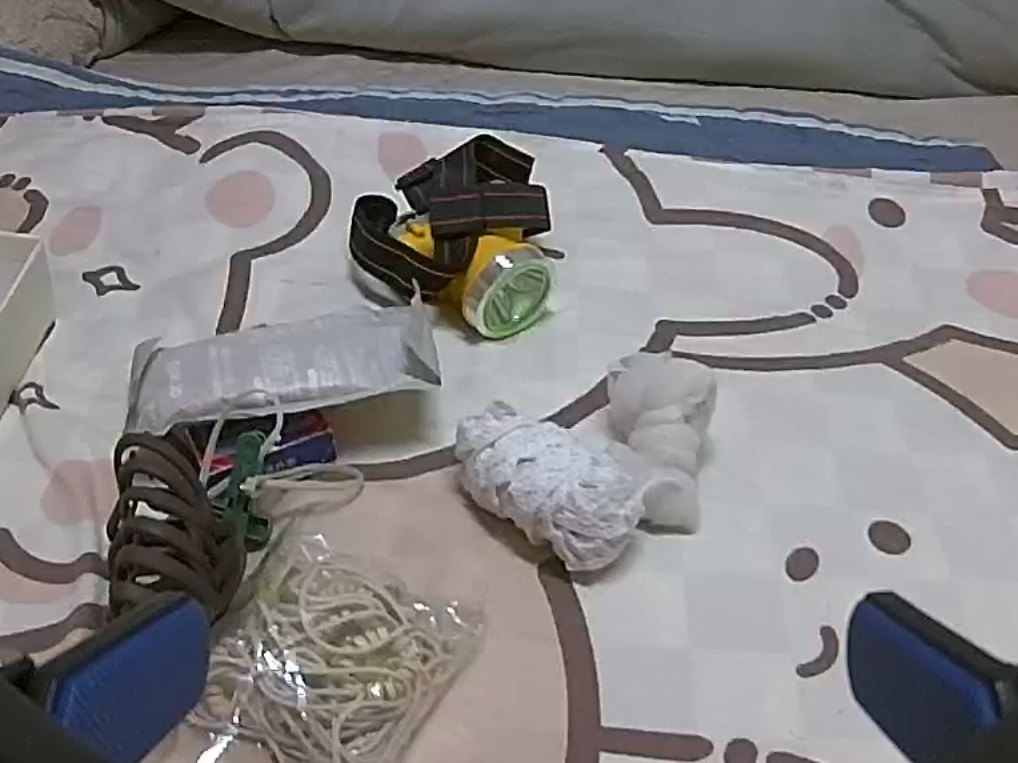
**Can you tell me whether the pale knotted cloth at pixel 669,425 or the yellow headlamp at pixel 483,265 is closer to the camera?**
The pale knotted cloth

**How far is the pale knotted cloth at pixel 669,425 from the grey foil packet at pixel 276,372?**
16.7 cm

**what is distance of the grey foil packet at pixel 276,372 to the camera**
41.5 cm

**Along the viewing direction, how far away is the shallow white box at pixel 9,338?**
43.7 cm

